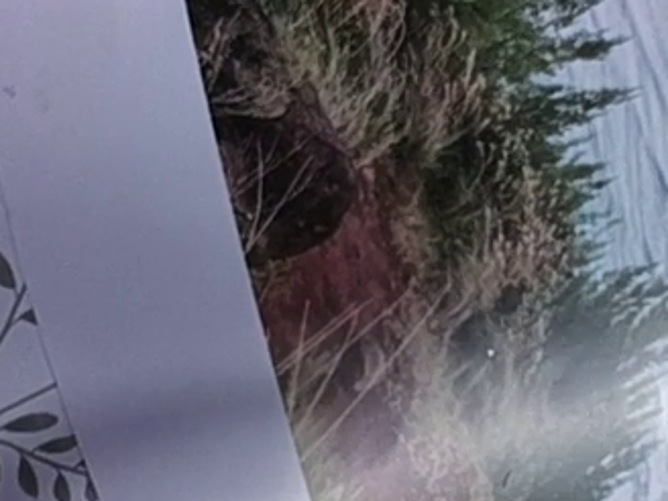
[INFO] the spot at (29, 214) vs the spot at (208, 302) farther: the spot at (208, 302)
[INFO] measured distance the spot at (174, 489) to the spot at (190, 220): 49 millimeters
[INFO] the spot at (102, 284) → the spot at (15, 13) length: 49 millimeters
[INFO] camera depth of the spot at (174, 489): 119 millimeters
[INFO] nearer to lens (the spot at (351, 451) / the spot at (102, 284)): the spot at (102, 284)
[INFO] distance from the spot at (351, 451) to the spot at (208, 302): 44 millimeters
